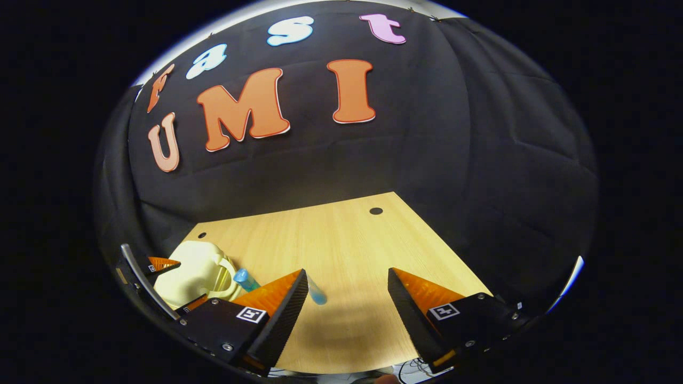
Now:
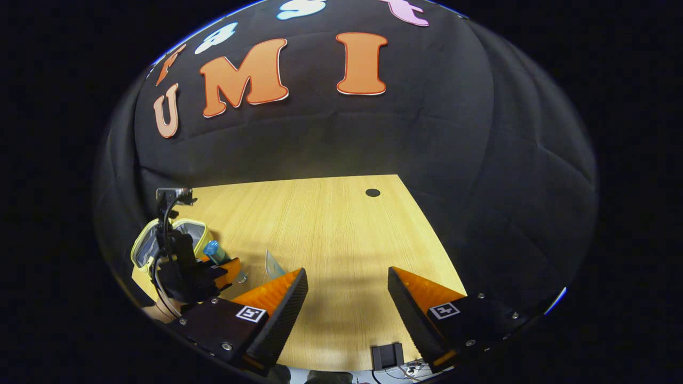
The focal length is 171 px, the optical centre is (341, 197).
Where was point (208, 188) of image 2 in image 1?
[216, 222]
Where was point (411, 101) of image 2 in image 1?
[398, 123]
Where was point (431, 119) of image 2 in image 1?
[418, 136]
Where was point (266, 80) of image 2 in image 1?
[267, 113]
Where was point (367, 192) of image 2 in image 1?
[371, 211]
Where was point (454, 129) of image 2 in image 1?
[439, 142]
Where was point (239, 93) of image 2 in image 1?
[242, 126]
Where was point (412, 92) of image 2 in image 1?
[398, 115]
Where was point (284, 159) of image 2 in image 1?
[290, 188]
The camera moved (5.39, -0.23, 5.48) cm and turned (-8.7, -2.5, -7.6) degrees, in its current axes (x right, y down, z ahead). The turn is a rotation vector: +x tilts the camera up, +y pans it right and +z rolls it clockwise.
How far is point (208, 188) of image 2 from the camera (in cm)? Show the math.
Same point in image 1: (216, 222)
Lens distortion: too large to triangulate
Depth by eye ≈ 70.1 cm
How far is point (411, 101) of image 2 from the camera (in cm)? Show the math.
Same point in image 1: (398, 123)
Lens distortion: too large to triangulate
Depth by eye ≈ 47.6 cm
